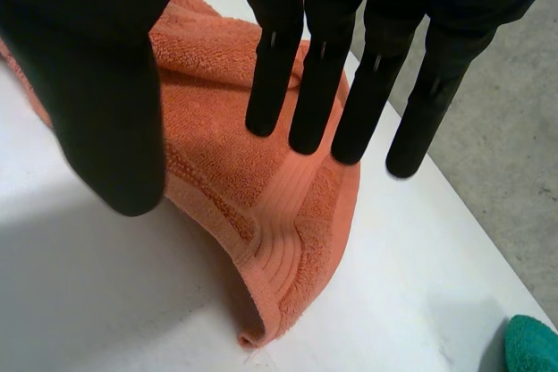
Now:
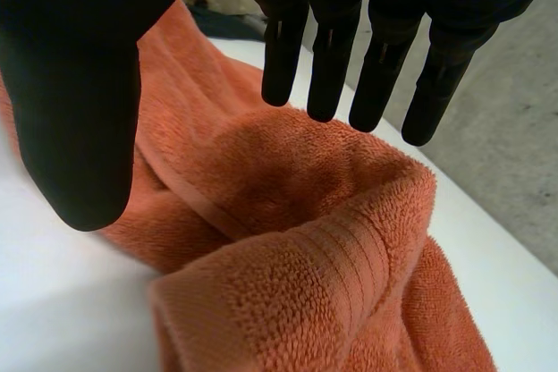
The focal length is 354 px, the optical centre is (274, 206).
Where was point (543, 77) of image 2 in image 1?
out of view
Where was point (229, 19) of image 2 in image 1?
out of view
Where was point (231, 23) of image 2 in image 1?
out of view
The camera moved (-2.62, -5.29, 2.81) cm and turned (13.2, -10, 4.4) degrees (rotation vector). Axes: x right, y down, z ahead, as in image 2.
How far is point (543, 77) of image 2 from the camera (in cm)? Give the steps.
In image 1: out of view, so can't triangulate
Estimated depth ≈ 51.3 cm
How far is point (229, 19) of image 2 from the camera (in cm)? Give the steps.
In image 1: out of view, so can't triangulate
Estimated depth ≈ 52.3 cm
